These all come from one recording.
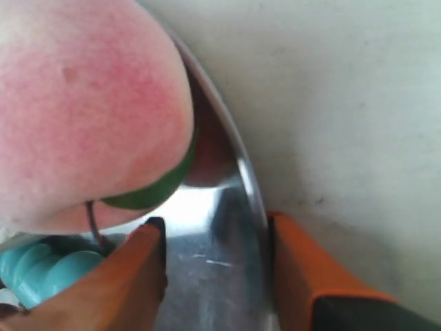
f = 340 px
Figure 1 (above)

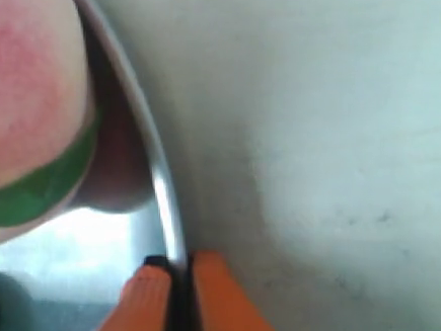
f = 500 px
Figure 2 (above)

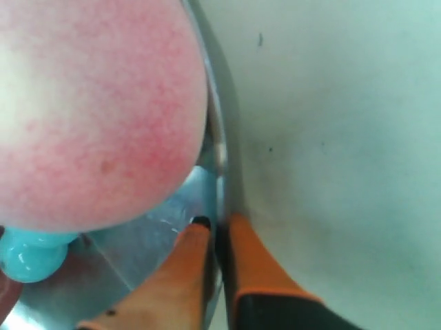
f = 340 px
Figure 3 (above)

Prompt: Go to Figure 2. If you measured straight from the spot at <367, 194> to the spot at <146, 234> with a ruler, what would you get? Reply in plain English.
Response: Measured point to point, the spot at <367, 194> and the spot at <146, 234> are 54 millimeters apart.

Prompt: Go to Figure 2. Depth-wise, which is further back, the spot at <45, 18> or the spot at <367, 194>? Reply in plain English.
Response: Comparing how far the spot at <45, 18> and the spot at <367, 194> are from the camera, the farther is the spot at <367, 194>.

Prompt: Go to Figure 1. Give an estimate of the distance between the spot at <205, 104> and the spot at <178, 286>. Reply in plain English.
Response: The segment joining the spot at <205, 104> and the spot at <178, 286> has a length of 75 millimeters.

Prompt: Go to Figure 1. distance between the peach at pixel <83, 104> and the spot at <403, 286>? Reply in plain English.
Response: Going straight from the peach at pixel <83, 104> to the spot at <403, 286> covers 110 millimeters.

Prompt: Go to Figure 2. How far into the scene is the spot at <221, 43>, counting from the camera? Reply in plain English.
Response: The spot at <221, 43> lies at roughly 124 millimeters from the camera.

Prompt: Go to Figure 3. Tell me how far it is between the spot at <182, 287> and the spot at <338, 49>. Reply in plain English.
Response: The spot at <338, 49> lies at a distance from the spot at <182, 287> of about 81 millimeters.

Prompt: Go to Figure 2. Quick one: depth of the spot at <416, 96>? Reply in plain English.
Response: The spot at <416, 96> lies at roughly 109 millimeters from the camera.

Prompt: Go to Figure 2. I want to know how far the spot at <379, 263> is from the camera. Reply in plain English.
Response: Looking through the camera, the spot at <379, 263> is about 114 millimeters away.

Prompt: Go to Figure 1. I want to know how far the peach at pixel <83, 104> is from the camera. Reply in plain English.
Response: The scene depth at the peach at pixel <83, 104> is 77 millimeters.

